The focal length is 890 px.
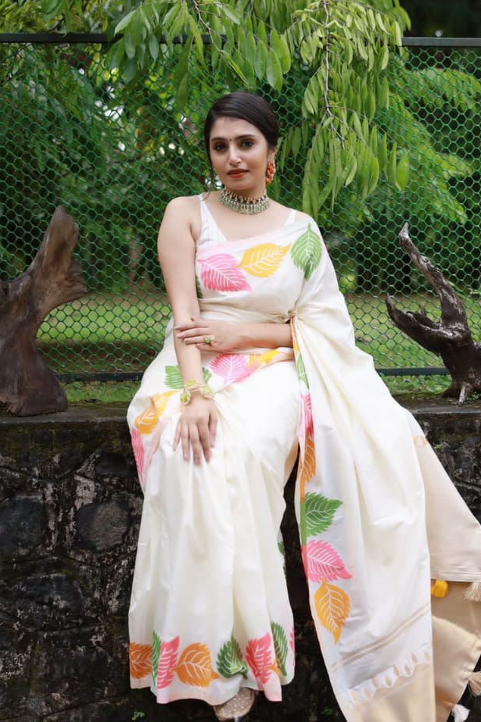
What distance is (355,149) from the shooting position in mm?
3226

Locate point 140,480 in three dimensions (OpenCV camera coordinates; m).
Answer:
(-0.32, 0.38, 2.84)

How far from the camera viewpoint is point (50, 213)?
3713 millimetres

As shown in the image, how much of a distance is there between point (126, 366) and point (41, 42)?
131 centimetres

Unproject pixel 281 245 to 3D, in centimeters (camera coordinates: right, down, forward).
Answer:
(13, -37, 285)

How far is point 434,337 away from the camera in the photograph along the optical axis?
3.34 m

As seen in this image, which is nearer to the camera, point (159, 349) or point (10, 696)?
point (10, 696)

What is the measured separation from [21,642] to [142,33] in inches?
85.3

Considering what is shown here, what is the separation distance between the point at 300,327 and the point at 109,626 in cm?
125

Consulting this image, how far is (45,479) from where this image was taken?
124 inches

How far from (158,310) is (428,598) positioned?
5.39ft

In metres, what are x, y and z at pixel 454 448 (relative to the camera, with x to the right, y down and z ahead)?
(0.78, 0.32, 3.22)

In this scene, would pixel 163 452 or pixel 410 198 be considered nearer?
pixel 163 452

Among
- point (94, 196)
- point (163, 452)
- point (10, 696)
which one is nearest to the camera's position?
point (163, 452)

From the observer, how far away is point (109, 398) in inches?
140

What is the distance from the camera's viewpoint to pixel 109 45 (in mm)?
3490

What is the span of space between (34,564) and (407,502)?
133 centimetres

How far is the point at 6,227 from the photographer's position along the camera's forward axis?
3.69 meters

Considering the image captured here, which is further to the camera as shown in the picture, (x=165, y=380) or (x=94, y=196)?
(x=94, y=196)

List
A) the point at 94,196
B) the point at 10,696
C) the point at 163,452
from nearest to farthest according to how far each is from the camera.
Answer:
1. the point at 163,452
2. the point at 10,696
3. the point at 94,196

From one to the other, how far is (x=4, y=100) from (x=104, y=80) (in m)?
0.40

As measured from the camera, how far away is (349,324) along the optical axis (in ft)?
9.64

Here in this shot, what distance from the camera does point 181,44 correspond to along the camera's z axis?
134 inches
